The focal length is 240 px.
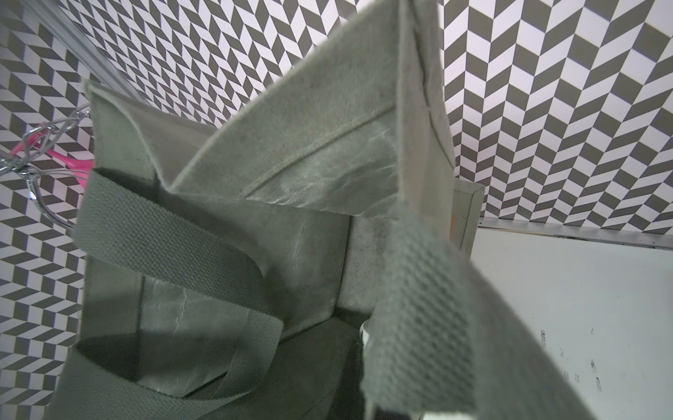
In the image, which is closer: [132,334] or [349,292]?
[132,334]

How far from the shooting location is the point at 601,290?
0.34 meters

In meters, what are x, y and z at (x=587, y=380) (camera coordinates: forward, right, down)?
(0.292, 0.303, 0.193)

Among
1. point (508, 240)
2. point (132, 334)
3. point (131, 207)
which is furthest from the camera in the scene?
point (508, 240)

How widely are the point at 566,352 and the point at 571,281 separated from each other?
10.4cm

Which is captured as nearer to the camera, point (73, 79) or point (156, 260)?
point (156, 260)

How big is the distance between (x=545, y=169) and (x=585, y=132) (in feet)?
0.19

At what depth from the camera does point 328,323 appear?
0.899 ft

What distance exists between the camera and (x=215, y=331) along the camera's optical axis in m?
0.17

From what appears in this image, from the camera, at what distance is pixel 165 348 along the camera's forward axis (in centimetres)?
15.6

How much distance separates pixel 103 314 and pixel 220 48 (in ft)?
1.24

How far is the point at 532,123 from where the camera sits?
0.914ft

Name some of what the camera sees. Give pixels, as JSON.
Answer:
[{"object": "woven handle strap", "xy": [418, 308]}]

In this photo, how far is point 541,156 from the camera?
0.30 m

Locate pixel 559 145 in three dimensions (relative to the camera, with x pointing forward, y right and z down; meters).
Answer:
(0.286, 0.261, -0.079)

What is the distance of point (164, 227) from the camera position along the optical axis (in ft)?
0.37

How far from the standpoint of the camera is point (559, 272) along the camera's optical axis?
37.3 cm

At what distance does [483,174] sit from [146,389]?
0.41 metres
